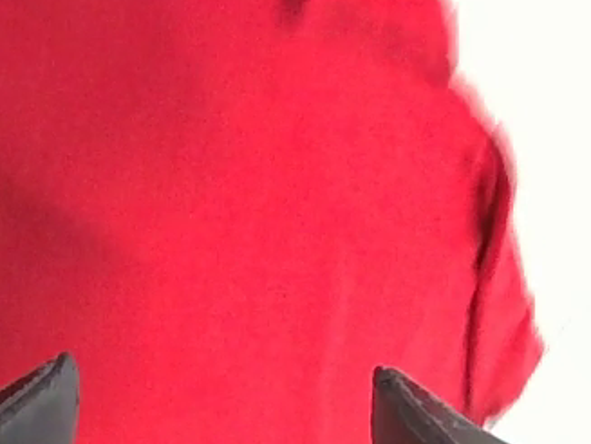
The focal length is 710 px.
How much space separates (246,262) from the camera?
0.300 m

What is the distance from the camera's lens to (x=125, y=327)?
0.262 metres

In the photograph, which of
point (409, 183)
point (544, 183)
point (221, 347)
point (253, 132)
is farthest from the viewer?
point (544, 183)

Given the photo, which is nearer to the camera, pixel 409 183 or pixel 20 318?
pixel 20 318

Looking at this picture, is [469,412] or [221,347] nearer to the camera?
[221,347]

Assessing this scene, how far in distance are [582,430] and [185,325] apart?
48.3 cm

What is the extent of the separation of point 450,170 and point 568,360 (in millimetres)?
337

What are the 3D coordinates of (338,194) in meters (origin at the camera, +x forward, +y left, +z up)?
(0.331, -0.020, 0.012)

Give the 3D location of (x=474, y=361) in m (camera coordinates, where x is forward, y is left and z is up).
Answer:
(0.534, -0.135, -0.106)

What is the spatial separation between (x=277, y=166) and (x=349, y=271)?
9.2 cm

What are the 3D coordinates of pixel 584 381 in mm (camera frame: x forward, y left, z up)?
(642, -261, -145)

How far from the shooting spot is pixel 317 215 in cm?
32.4

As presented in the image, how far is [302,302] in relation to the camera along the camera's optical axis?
1.118 feet

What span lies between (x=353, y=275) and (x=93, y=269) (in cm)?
16.1

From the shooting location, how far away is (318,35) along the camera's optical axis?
0.924 ft

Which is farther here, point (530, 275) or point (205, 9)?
point (530, 275)

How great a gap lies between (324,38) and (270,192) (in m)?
0.063

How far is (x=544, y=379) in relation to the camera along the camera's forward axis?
648 millimetres

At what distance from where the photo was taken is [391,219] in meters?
0.371

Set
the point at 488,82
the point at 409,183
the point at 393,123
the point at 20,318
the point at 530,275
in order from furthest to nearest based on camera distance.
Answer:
the point at 530,275 → the point at 488,82 → the point at 409,183 → the point at 393,123 → the point at 20,318

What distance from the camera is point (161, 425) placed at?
29.8 centimetres

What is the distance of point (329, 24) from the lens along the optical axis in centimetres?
28.4

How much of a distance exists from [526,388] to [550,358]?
0.120 feet
